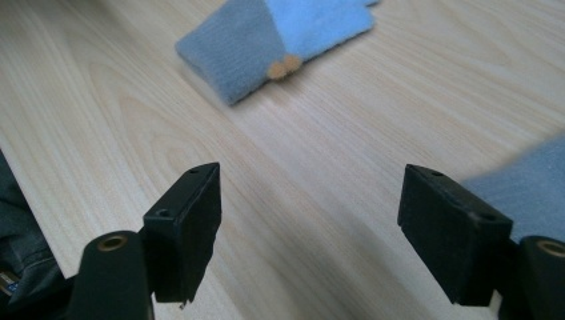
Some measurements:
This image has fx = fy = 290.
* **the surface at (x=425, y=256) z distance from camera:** 0.083 meters
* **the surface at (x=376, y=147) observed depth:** 0.144 meters
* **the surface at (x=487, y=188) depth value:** 0.126 meters
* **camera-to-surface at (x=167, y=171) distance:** 0.149 meters
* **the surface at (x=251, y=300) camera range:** 0.119 meters
